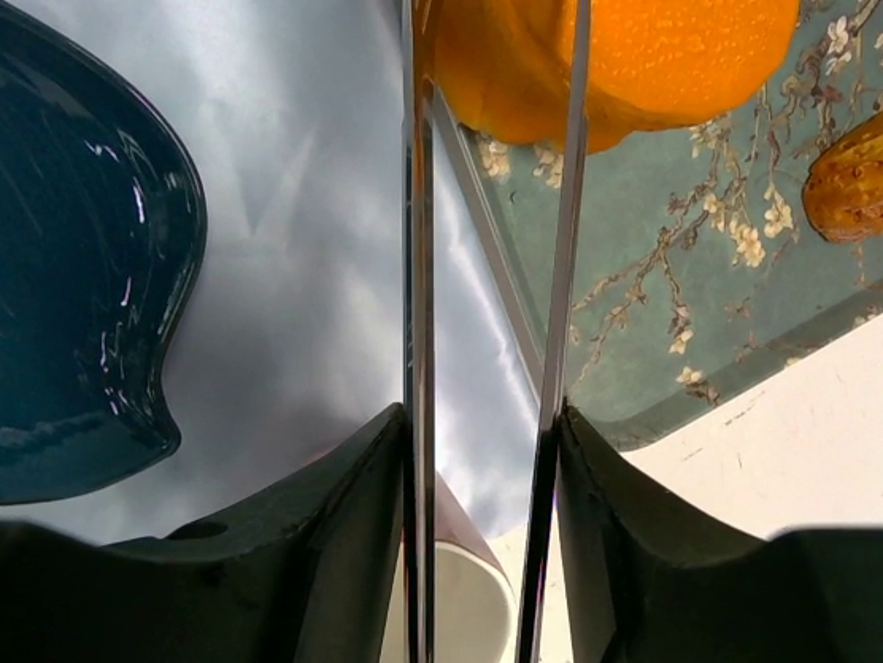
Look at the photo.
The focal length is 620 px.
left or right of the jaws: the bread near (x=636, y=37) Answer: Right.
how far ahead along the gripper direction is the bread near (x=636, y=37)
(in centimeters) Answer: 10.9 cm.
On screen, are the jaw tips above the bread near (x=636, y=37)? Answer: No.
